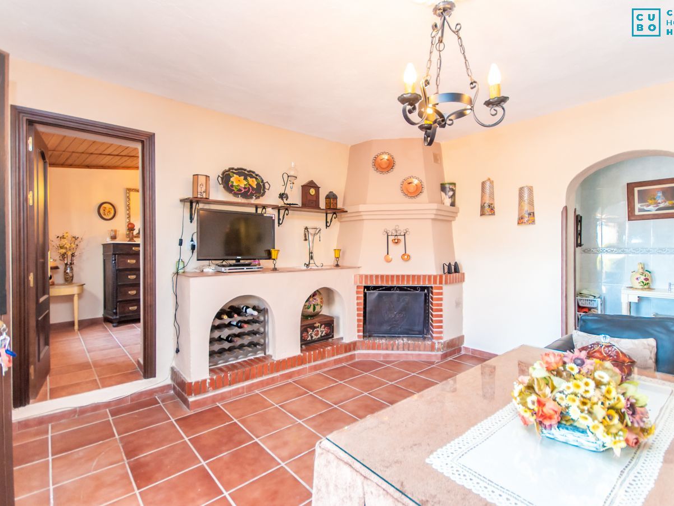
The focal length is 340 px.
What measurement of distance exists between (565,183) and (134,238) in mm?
5849

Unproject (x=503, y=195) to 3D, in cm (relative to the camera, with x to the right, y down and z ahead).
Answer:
(180, -62, 360)

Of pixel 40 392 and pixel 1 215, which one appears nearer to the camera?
pixel 1 215

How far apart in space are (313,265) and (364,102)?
1815mm

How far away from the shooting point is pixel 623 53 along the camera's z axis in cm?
220

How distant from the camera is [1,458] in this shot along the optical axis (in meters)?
1.32

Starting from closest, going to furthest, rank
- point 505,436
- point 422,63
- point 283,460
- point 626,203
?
point 505,436 < point 283,460 < point 422,63 < point 626,203

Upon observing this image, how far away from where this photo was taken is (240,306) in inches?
133

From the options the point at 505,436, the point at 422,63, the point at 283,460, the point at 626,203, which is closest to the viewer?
the point at 505,436

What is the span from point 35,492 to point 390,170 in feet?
12.3

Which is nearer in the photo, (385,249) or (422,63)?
(422,63)

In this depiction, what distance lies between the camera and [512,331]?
356 cm

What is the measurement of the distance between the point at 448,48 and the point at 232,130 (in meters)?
2.09

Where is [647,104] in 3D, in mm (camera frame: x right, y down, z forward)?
(2534, -1210, 2678)

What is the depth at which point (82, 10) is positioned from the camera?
1877mm

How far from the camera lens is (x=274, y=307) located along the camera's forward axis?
318 cm

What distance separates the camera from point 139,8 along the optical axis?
184cm

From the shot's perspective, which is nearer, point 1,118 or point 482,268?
point 1,118

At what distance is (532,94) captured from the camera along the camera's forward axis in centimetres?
279

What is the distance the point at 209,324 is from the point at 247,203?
3.85 ft

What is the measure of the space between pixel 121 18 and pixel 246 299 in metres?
2.35

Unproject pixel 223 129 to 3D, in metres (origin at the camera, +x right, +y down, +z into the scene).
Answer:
(-1.08, -1.18, 3.26)

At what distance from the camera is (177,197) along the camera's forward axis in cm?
300
